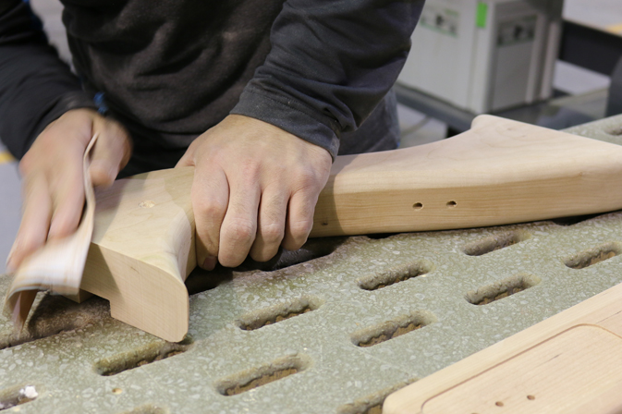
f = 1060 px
(1) Please tell me whether the wooden workpiece at (x=362, y=203) or the gray machine at (x=485, y=40) is farther from the camera.
Solution: The gray machine lies farther out.
